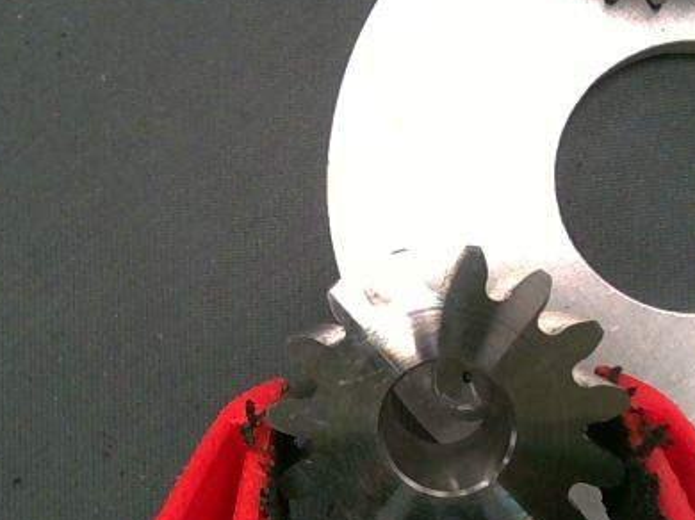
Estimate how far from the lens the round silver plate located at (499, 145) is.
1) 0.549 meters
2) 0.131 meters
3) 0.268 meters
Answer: 2)
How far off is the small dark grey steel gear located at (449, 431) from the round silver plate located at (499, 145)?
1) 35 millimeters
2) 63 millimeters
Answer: 2)
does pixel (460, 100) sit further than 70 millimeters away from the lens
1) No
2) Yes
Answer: 2)
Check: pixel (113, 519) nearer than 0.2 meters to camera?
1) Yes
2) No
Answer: 1)
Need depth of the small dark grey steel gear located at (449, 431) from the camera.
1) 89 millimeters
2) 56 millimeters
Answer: 1)
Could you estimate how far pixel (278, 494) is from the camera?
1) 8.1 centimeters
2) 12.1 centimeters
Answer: 1)
